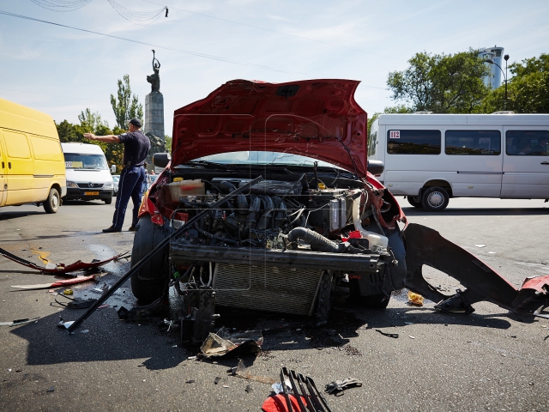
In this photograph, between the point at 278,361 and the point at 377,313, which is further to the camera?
the point at 377,313

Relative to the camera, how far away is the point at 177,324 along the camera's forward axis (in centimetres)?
331

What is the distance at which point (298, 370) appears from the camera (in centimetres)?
267

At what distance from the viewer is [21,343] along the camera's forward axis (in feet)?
9.55

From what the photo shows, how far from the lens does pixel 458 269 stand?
399 centimetres

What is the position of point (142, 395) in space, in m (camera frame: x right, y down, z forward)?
(-0.70, 1.01, 2.30)

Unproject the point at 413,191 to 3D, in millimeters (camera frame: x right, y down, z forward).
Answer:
(4105, -419, 12987)

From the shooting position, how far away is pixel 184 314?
9.87 ft

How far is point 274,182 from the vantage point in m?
3.88

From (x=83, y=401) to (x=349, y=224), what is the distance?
2.50m

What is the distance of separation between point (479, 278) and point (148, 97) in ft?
77.4

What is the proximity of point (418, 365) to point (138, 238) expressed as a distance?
234 centimetres

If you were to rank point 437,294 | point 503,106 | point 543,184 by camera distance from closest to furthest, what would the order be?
1. point 437,294
2. point 543,184
3. point 503,106

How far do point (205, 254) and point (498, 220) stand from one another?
32.4 feet

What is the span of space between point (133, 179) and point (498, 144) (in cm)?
1051

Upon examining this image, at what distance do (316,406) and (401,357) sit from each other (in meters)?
0.92

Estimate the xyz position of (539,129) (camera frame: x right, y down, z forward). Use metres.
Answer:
(7.60, -2.21, 12.76)

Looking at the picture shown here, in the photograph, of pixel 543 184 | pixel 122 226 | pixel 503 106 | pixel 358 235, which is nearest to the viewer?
pixel 358 235

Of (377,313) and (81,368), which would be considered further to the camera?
(377,313)

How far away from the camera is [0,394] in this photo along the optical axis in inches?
88.7

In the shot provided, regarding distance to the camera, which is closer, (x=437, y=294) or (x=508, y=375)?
(x=508, y=375)

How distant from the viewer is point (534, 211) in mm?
13277

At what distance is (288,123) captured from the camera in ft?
14.9
